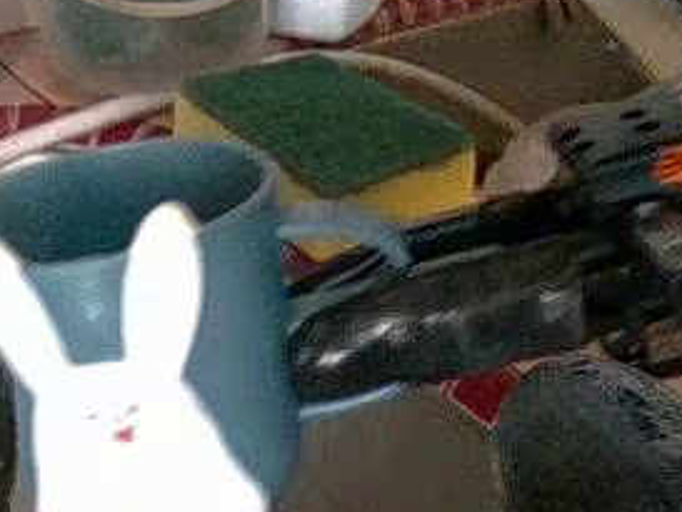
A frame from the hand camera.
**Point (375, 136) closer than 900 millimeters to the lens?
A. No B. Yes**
B.

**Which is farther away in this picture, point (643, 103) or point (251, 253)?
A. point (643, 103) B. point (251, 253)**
A.

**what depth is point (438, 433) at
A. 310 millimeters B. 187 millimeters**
A.

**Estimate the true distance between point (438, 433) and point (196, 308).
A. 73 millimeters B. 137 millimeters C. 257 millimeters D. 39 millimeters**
B.

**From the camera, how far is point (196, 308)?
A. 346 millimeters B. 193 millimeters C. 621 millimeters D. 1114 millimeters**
B.

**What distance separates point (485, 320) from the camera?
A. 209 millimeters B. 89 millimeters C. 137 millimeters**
A.

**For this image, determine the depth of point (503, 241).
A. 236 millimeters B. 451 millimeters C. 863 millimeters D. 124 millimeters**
A.

